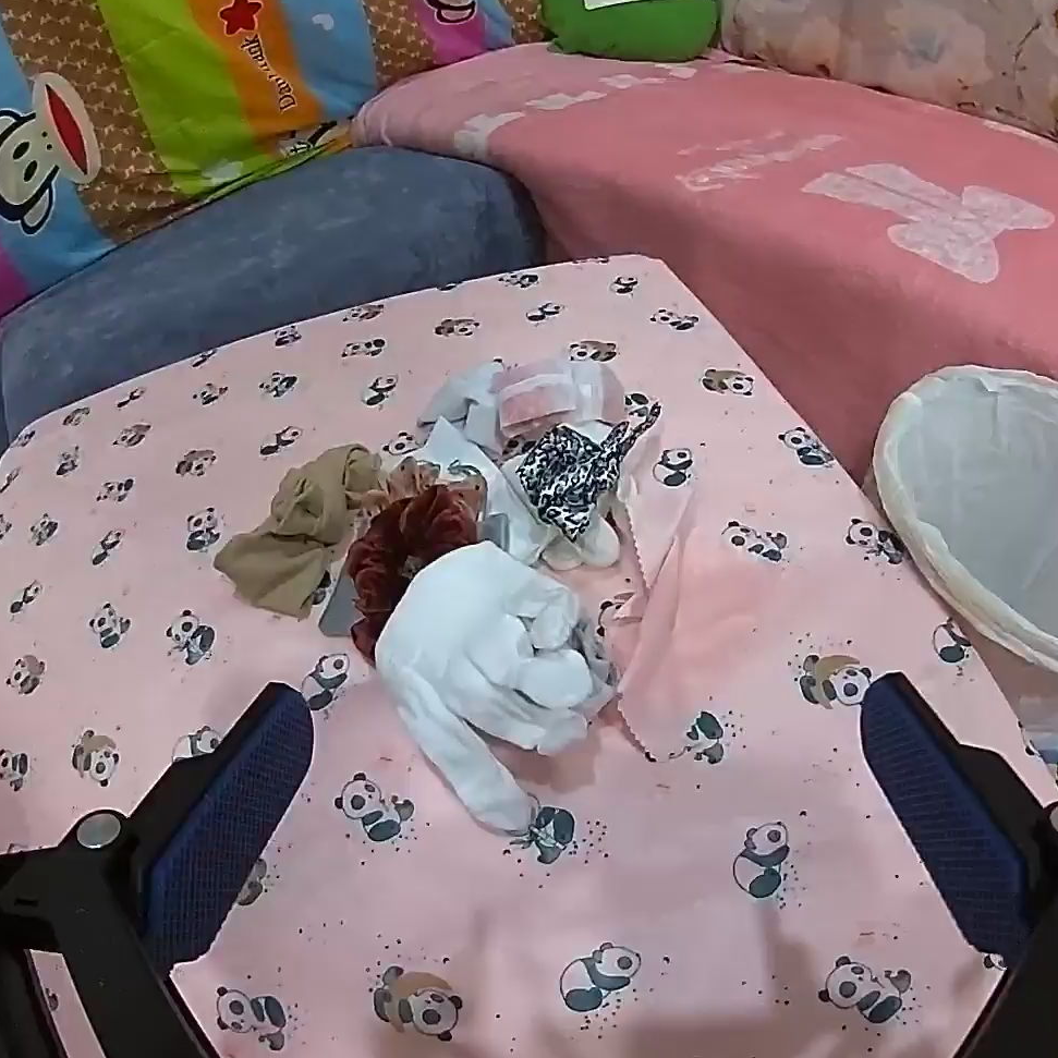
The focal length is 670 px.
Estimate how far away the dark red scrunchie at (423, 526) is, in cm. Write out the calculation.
Physical span ≈ 7.3 cm
Opposite edges: (356, 608), (456, 491)
Apparent span = sqrt((456 - 356)^2 + (608 - 491)^2) = 154 px
Distance from the camera = focal length * physical span / apparent span = 670 * 7.3 / 154 = 31.8 cm
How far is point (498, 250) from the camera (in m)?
0.844
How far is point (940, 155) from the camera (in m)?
0.680
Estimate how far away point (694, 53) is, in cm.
111.0
